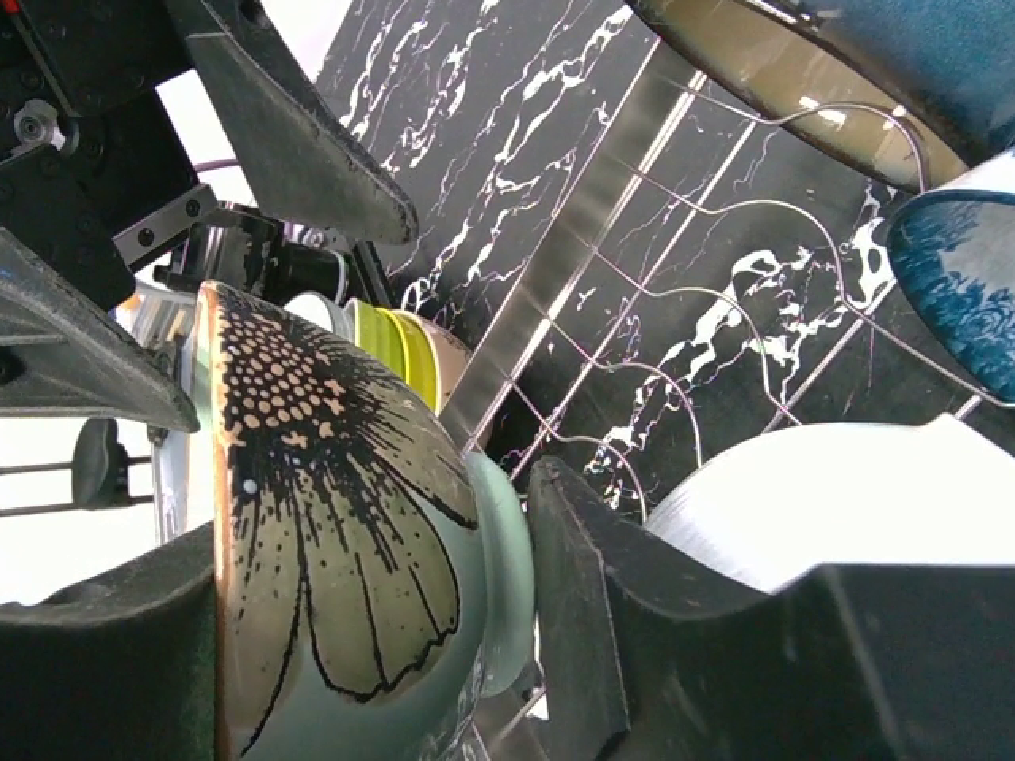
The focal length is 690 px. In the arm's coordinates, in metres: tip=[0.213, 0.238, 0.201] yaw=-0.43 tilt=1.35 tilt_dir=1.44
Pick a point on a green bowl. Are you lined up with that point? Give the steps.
Green bowl: at (332, 478)
Going straight down, the gripper lands at: (823, 529)
Gap right in the image ~ 0.033 m (measured in the arm's xy plane; from this camera angle, the point appears left of the landing spot)
Gap up in the image ~ -0.012 m (measured in the arm's xy plane; from this camera angle, the point appears above the landing spot)
Image right, in the arm's axes = (cos(yaw), sin(yaw)) = (cos(-0.43), sin(-0.43)) = (0.909, -0.417)
Image up, in the arm's axes = (-sin(yaw), cos(yaw)) = (0.417, 0.909)
Move = gap right * image right + gap up * image up = 0.033 * (0.909, -0.417) + (-0.012) * (0.417, 0.909) = (0.025, -0.025) m
New position = tip + move = (0.213, 0.238) + (0.025, -0.025) = (0.238, 0.213) m
Distance to move = sqrt(0.025**2 + (-0.025)**2) = 0.035 m
Lined up (within 0.02 m)? 0.035 >= 0.02, so no
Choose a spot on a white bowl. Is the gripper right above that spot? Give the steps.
White bowl: at (869, 493)
Going straight down, the gripper lands at: (823, 529)
Gap right in the image ~ 0.065 m
Gap up in the image ~ -0.009 m (measured in the arm's xy plane; from this camera angle, the point appears above the landing spot)
Image right, in the arm's axes = (cos(yaw), sin(yaw)) = (cos(-0.43), sin(-0.43)) = (0.909, -0.417)
Image up, in the arm's axes = (-sin(yaw), cos(yaw)) = (0.417, 0.909)
Move = gap right * image right + gap up * image up = 0.065 * (0.909, -0.417) + (-0.009) * (0.417, 0.909) = (0.055, -0.035) m
New position = tip + move = (0.213, 0.238) + (0.055, -0.035) = (0.268, 0.203) m
Distance to move = sqrt(0.055**2 + (-0.035)**2) = 0.065 m
Lined up (within 0.02 m)? 0.065 >= 0.02, so no
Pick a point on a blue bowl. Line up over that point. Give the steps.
Blue bowl: at (1012, 270)
Going straight down, the gripper lands at: (823, 529)
Gap right in the image ~ 0.088 m
Gap up in the image ~ 0.048 m
Image right, in the arm's axes = (cos(yaw), sin(yaw)) = (cos(-0.43), sin(-0.43)) = (0.909, -0.417)
Image up, in the arm's axes = (-sin(yaw), cos(yaw)) = (0.417, 0.909)
Move = gap right * image right + gap up * image up = 0.088 * (0.909, -0.417) + 0.048 * (0.417, 0.909) = (0.100, 0.007) m
New position = tip + move = (0.213, 0.238) + (0.100, 0.007) = (0.313, 0.245) m
Distance to move = sqrt(0.100**2 + 0.007**2) = 0.100 m
Lined up to begin with (within 0.02 m)? 0.100 >= 0.02, so no
